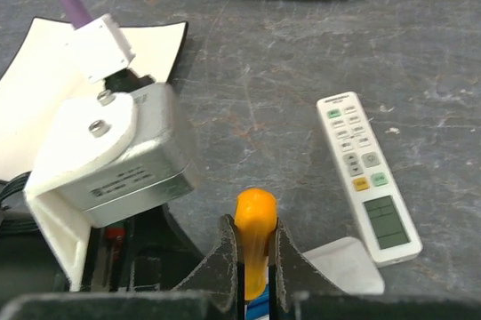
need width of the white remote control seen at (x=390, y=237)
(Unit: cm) 3.8 cm or so.
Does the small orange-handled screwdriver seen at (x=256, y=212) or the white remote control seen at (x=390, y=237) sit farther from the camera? I think the white remote control.
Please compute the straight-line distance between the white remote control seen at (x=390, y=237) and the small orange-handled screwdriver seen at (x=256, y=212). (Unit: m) It's about 0.152 m.
